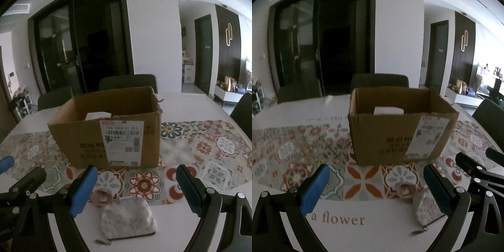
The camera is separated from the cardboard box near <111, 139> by 22 cm.
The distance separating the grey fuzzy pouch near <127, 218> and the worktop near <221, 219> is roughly 20 cm.
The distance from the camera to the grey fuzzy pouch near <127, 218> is 17 cm.
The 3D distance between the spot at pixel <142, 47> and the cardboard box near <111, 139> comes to 134 cm.
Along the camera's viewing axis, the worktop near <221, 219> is 12 cm out.
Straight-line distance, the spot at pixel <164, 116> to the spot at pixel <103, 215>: 40 cm.
